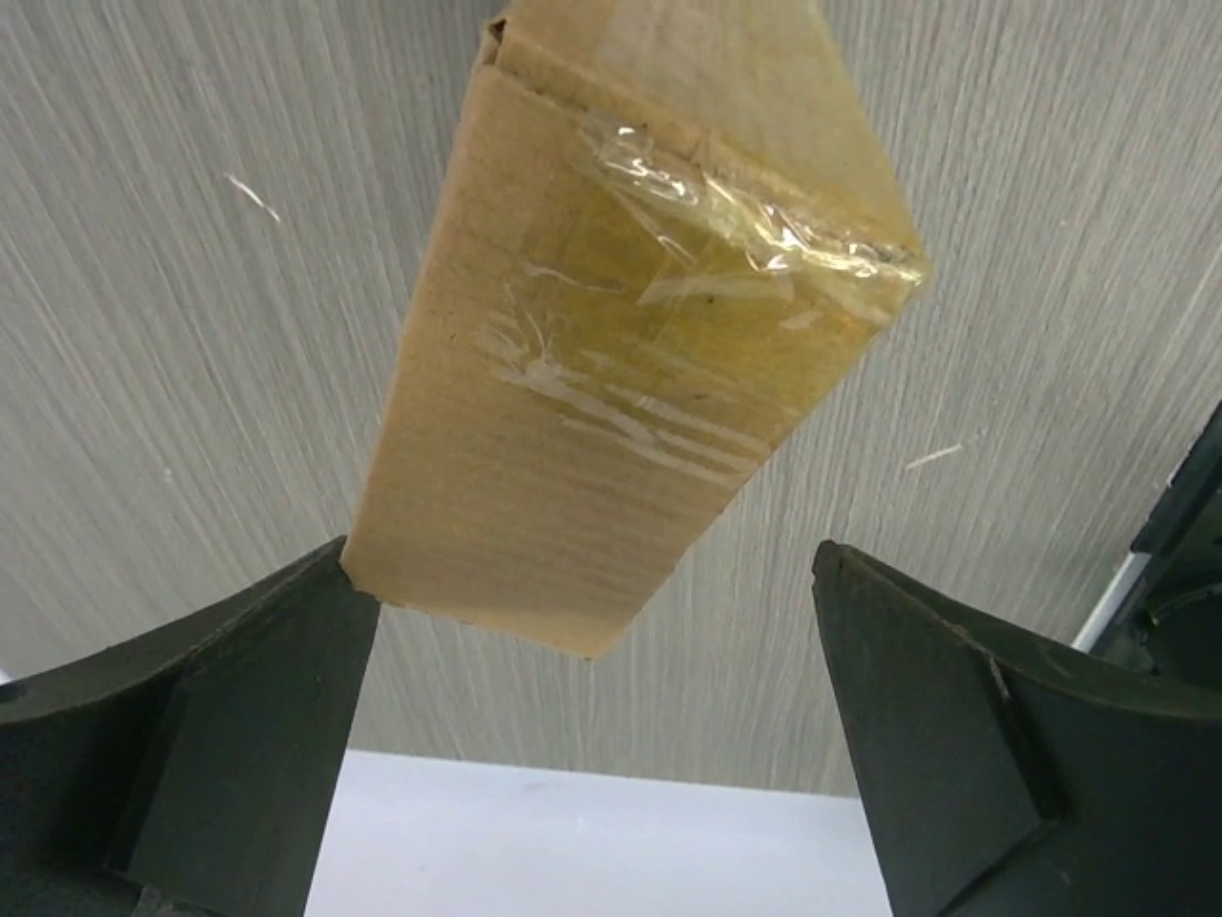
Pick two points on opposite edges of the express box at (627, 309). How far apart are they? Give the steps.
Actual span ≈ 5.3 cm
Opposite edges: (426, 256), (848, 369)
Apparent span = √((848 - 426)² + (369 - 256)²) = 437 px
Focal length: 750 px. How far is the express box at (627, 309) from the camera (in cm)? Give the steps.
Distance from the camera = focal length · actual span / apparent span = 750 · 5.3 / 437 = 9.1 cm
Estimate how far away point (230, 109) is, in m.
0.259
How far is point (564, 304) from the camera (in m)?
0.089
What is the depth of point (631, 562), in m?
0.123
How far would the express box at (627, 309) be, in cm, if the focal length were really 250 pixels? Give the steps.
Distance from the camera = focal length · actual span / apparent span = 250 · 5.3 / 437 = 3.0 cm
